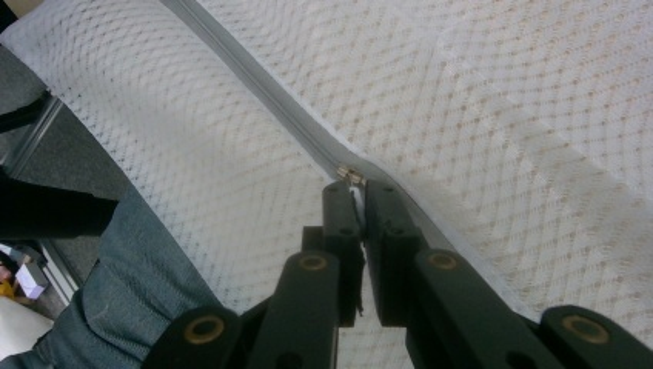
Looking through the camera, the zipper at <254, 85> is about seven inches away.
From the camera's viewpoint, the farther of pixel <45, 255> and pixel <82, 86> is pixel <45, 255>.
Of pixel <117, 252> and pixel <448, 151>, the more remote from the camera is pixel <117, 252>.
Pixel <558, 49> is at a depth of five inches.
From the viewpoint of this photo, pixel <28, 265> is forty-one inches away.
